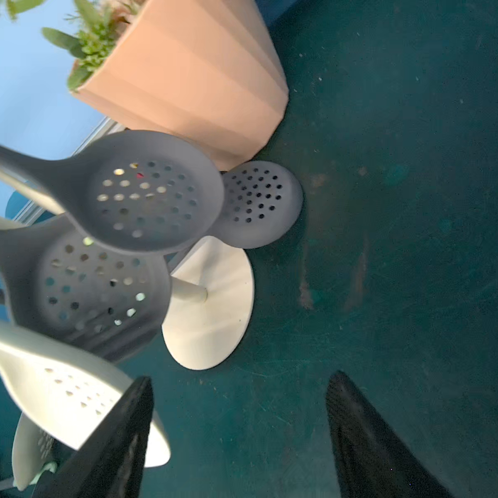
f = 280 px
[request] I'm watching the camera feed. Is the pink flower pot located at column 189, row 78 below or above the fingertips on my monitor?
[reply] above
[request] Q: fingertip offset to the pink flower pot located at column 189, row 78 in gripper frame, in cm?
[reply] left by 4.2, up by 9.1 and forward by 20.9
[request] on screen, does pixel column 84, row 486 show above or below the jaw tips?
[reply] below
